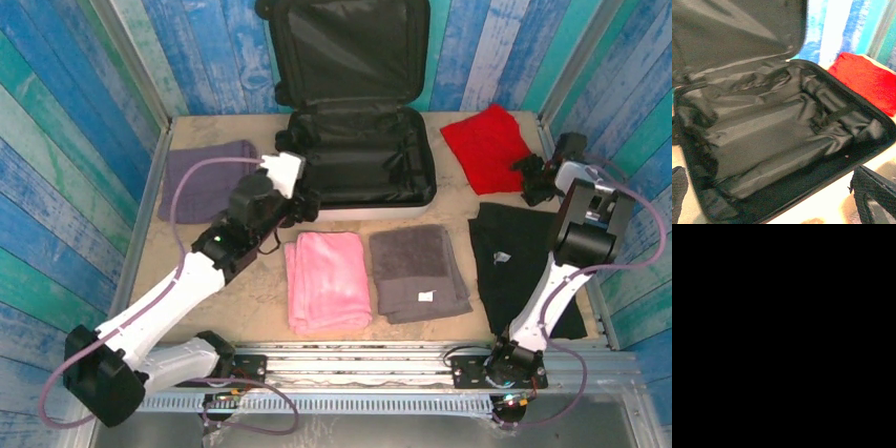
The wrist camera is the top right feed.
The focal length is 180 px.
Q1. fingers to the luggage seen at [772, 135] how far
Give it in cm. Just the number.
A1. 32.6

